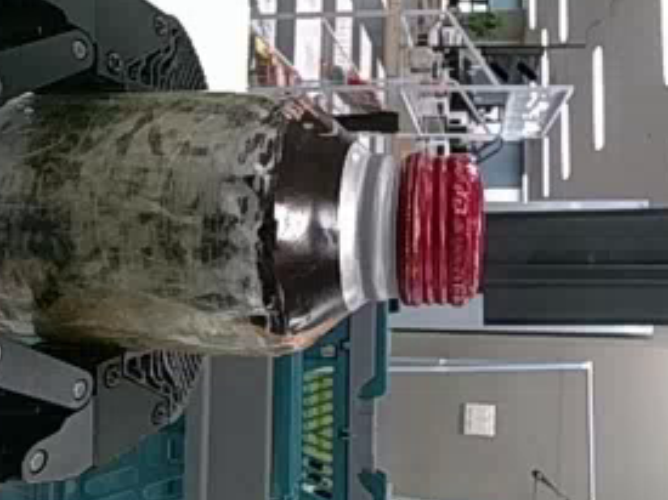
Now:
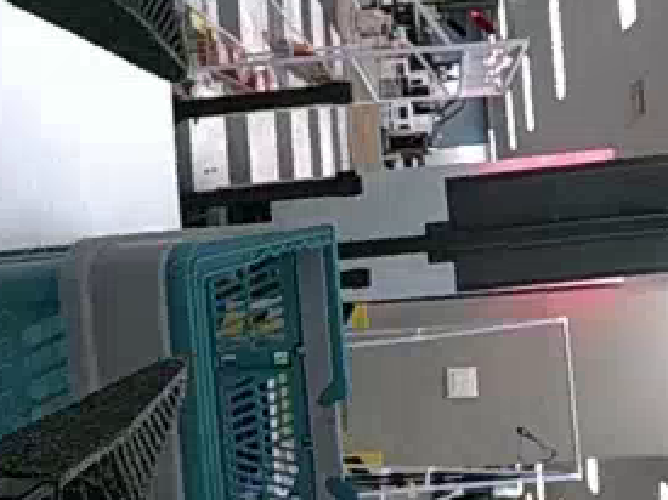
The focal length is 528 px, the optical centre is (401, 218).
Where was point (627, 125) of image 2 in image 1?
[667, 178]
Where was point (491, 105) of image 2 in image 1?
[528, 150]
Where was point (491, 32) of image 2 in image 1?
[533, 79]
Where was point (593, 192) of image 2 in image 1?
[628, 238]
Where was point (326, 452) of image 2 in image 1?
[361, 444]
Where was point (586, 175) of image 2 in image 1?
[621, 221]
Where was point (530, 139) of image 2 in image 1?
[563, 186]
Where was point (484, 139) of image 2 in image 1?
[517, 184]
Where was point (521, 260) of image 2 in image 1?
[550, 299]
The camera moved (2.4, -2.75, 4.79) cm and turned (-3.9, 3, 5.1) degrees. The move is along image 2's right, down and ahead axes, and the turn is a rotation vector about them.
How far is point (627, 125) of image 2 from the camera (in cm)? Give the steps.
In image 1: (667, 178)
Lens distortion: small
With the camera's turn undone = (667, 178) rotated by (3.9, -3, -5.1) degrees = (629, 121)
Shift in y = 121 − 125 = -4 px, too small to triangulate
Estimated depth ≈ 424.2 cm
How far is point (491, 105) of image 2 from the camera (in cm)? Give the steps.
In image 1: (528, 150)
Lens distortion: small
With the camera's turn undone = (528, 150) rotated by (3.9, -3, -5.1) degrees = (492, 104)
Shift in x = 492 − 491 = 1 px, too small to triangulate
Estimated depth ≈ 754.6 cm
